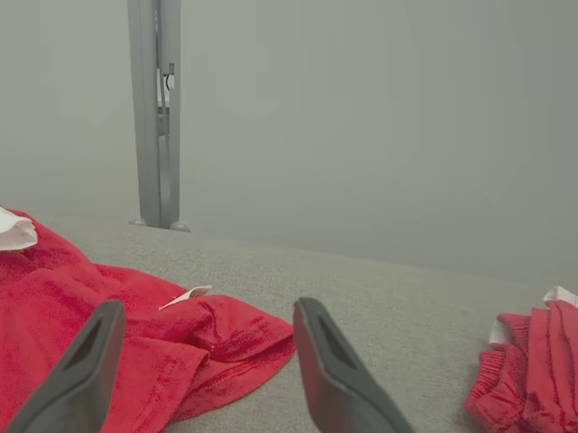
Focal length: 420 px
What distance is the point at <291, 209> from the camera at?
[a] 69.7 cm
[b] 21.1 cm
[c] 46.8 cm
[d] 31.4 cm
a

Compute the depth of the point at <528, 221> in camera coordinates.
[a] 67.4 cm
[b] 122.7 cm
a

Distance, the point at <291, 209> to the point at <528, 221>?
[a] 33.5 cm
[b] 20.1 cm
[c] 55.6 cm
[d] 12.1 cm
a

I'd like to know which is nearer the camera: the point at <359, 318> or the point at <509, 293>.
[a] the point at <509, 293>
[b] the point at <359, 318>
b

